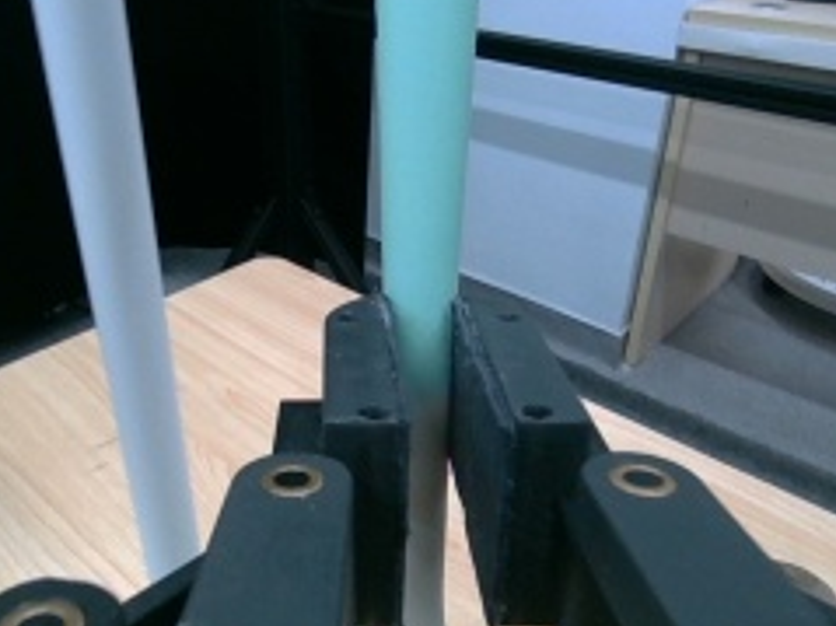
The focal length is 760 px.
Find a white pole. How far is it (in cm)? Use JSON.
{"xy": [85, 1], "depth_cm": 16.0}
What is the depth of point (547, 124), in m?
1.534
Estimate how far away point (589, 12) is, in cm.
139.8
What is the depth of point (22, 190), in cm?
165.1
